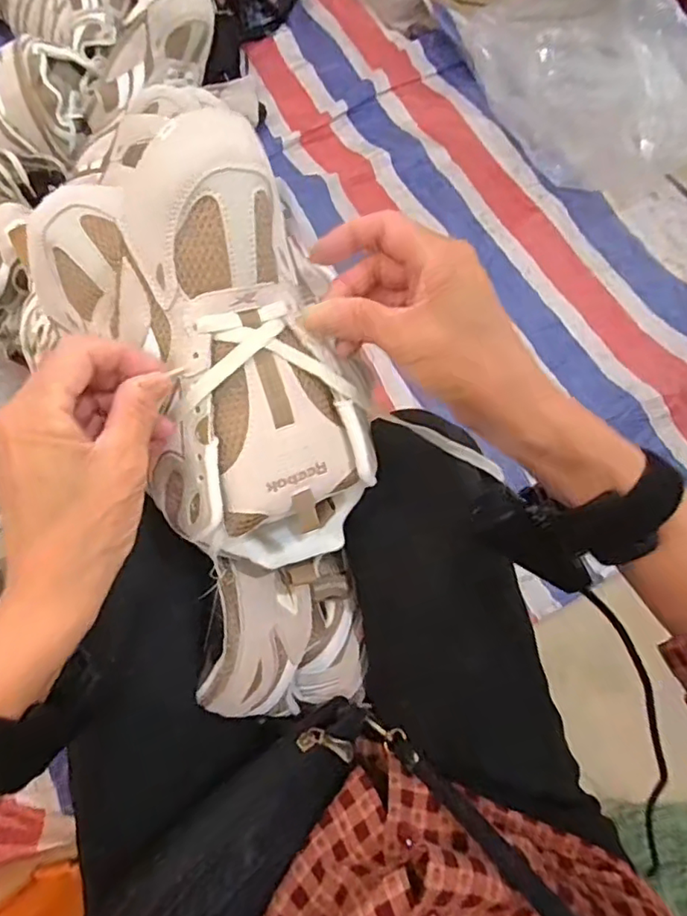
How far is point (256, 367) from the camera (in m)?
0.279
